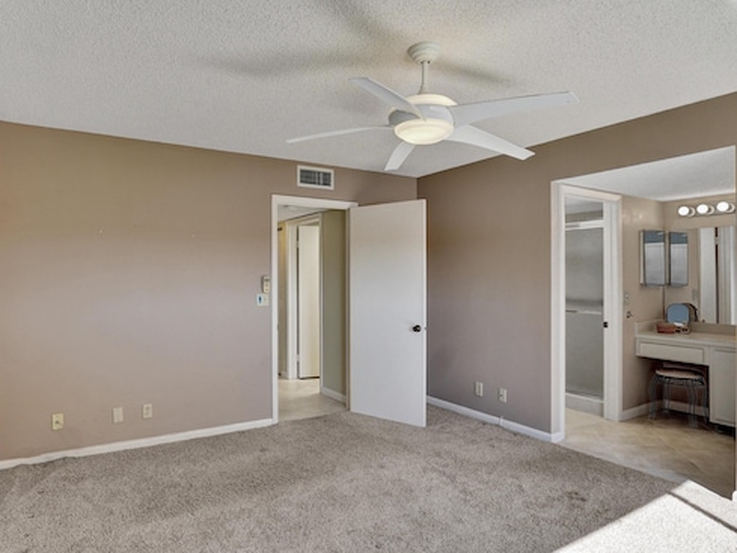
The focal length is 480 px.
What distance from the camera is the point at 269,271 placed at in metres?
4.35

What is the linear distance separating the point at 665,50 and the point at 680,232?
3.25m

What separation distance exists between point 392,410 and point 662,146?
119 inches

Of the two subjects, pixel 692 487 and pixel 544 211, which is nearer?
pixel 692 487

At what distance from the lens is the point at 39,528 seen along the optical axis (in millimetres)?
2424

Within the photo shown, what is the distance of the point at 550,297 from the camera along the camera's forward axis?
4.12 m

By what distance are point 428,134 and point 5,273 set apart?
3046 mm

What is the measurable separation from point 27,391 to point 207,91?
2480 mm

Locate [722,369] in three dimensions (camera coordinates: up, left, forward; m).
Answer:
(-0.80, -3.03, 4.45)

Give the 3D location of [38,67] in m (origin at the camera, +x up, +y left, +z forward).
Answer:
(1.13, 1.78, 2.40)

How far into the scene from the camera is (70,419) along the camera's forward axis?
3396 mm

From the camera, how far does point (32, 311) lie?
3.25m

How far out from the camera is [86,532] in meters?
2.41

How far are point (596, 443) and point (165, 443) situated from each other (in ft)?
11.6

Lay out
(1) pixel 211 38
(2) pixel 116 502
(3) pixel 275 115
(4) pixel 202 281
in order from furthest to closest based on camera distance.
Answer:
(4) pixel 202 281 > (3) pixel 275 115 > (2) pixel 116 502 > (1) pixel 211 38

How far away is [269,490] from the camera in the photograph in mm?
2996

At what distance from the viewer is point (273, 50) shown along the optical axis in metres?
2.35

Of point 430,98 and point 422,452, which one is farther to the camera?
point 422,452

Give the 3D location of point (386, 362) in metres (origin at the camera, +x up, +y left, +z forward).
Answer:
(-0.83, -0.16, 4.66)

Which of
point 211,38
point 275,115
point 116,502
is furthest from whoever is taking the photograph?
point 275,115

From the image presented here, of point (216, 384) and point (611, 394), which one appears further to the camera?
point (611, 394)

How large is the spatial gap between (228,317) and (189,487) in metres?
1.52

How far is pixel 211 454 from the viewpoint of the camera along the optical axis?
11.7 feet
